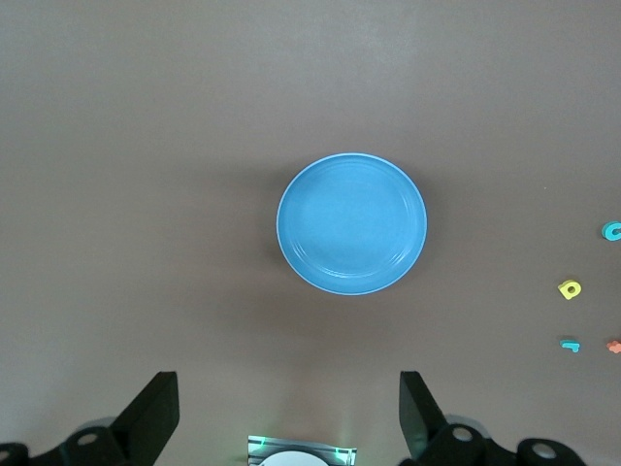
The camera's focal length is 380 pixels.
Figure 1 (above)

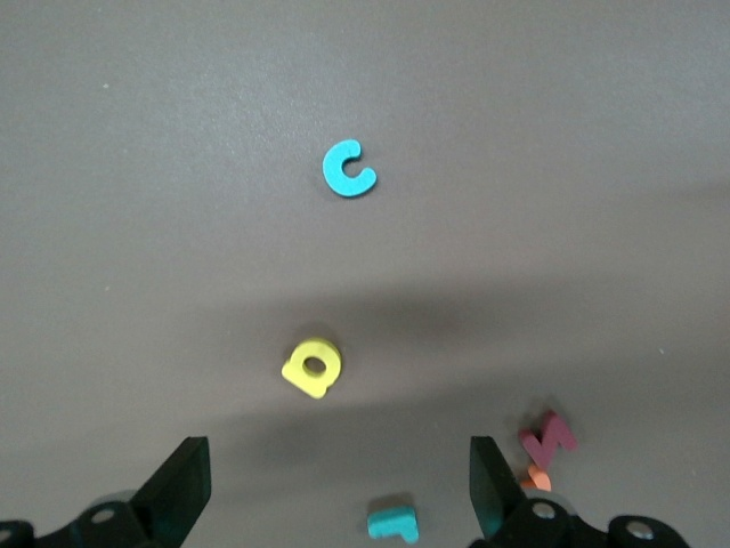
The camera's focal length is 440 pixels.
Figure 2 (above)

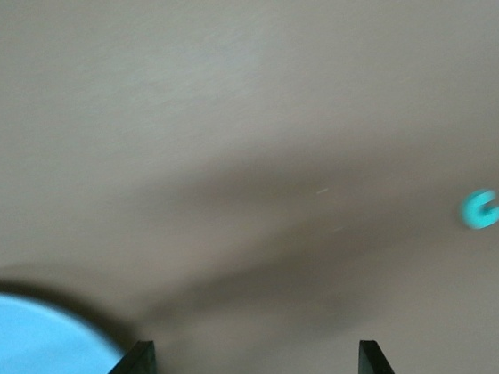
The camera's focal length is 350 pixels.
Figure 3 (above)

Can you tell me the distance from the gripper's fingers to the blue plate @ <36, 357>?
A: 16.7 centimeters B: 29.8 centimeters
A: 16.7 centimeters
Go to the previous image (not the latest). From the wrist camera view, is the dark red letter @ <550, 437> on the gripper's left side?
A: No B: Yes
A: No
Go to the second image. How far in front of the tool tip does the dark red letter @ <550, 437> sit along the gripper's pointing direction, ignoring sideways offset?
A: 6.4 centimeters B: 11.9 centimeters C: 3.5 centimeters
A: 6.4 centimeters
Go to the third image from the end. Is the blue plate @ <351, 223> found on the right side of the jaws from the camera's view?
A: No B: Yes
B: Yes
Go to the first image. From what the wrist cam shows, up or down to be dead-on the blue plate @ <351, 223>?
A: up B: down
A: up
